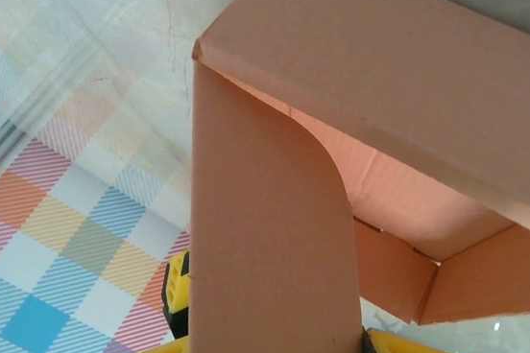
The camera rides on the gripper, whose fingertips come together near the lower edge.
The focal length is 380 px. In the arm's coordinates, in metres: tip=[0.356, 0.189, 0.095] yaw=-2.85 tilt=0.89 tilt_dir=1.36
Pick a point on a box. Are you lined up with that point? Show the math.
Box: at (391, 140)
Going straight down, the gripper lands at: (422, 99)
Offset right in the picture: about -0.002 m
Offset up in the picture: about 0.039 m (as if seen from straight overhead; perspective puts the point's pixel below the landing spot)
Picture right, in the arm's axes = (cos(yaw), sin(yaw)) = (cos(-2.85), sin(-2.85)) = (-0.958, -0.287)
Picture up, in the arm's axes = (-sin(yaw), cos(yaw)) = (0.287, -0.958)
Move = offset right * picture right + offset up * picture up = -0.002 * (-0.958, -0.287) + 0.039 * (0.287, -0.958) = (0.013, -0.037) m
Goal = tip + move = (0.356, 0.189) + (0.013, -0.037) = (0.369, 0.152) m
Distance to move = sqrt(0.013^2 + (-0.037)^2) = 0.039 m
Lined up (within 0.02 m)? 0.039 >= 0.02, so no
